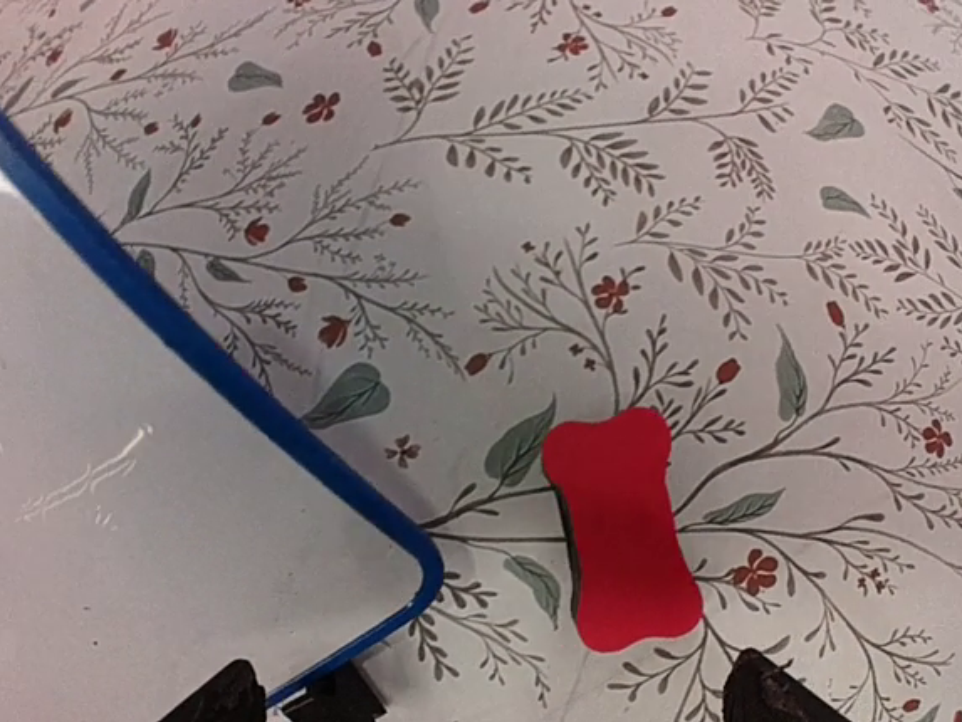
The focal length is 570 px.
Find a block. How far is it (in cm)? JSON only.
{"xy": [622, 529], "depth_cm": 15.7}
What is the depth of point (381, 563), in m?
0.136
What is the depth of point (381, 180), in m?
0.202
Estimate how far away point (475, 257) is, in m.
0.194
